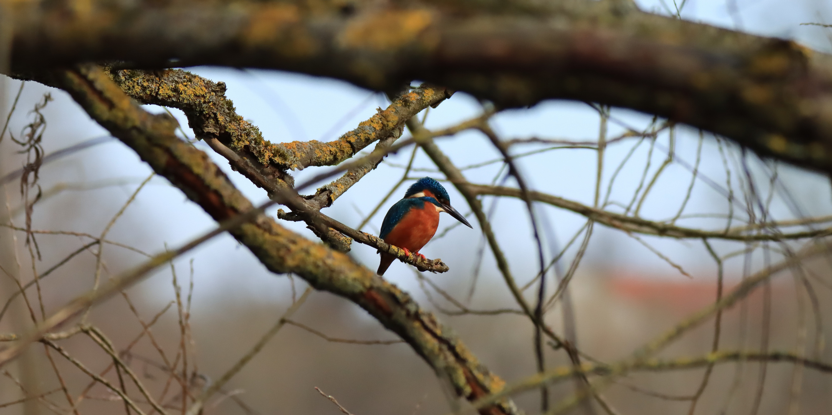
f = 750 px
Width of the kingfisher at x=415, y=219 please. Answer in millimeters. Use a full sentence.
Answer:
The estimated width of the kingfisher at x=415, y=219 is 50 mm.
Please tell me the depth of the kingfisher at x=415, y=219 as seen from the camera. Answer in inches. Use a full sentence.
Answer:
Relative to the camera, the kingfisher at x=415, y=219 sits at a depth of 29.4 in.
